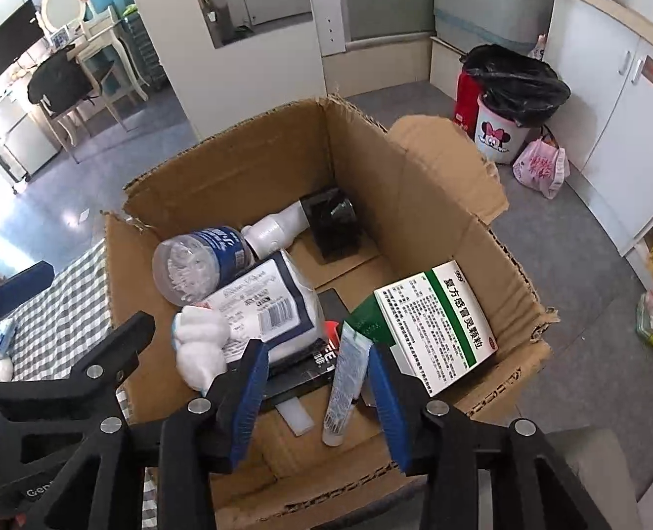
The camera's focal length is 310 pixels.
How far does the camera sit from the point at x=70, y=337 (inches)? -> The estimated depth of the point at x=70, y=337 from the camera is 10.8 in.
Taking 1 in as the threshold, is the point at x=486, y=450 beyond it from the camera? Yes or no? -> yes
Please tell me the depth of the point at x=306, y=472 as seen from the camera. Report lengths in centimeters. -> Along the camera's viewing axis, the point at x=306, y=472 is 20.5 cm out.
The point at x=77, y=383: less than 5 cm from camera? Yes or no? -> no
